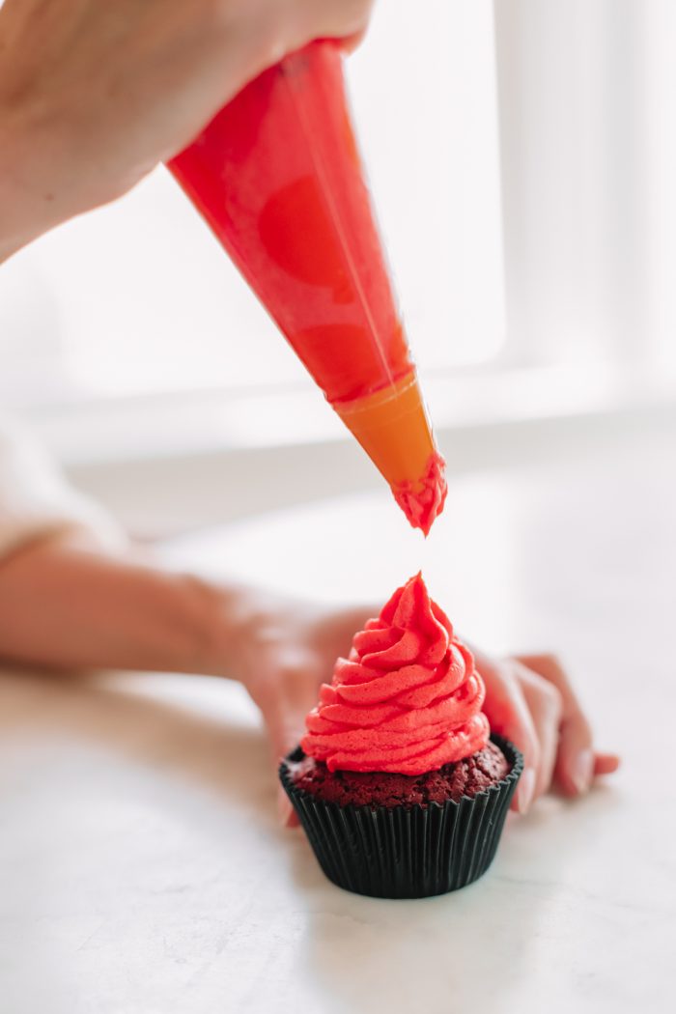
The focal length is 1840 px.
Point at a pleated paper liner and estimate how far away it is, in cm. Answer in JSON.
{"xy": [406, 837], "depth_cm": 54.1}
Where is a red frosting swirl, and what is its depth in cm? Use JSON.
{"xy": [401, 693], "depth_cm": 56.1}
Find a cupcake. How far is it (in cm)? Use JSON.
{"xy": [402, 759], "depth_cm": 55.5}
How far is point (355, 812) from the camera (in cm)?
54.3
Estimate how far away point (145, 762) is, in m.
0.64
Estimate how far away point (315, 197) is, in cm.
44.1
